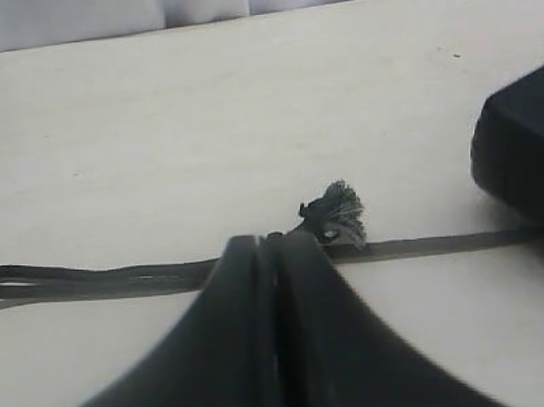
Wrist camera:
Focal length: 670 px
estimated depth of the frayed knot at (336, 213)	388 mm
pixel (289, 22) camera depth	630 mm
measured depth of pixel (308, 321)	86 mm
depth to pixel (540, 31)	561 mm
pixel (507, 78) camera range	512 mm
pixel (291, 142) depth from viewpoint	474 mm
